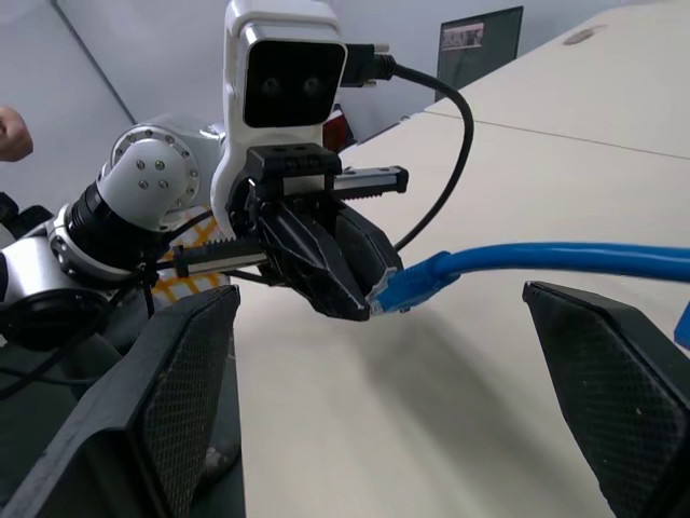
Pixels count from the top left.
1. I'd like to know which is nearer the camera: the point at (283,272) or the point at (76,316).
the point at (283,272)
2. Camera distance of the point at (345,477) in cm?
23.1 centimeters
3. If you measured from the camera, would the point at (336,30) or the point at (102,235) be closer?
the point at (336,30)
4. The point at (421,369) or the point at (354,480), farther from camera?
the point at (421,369)
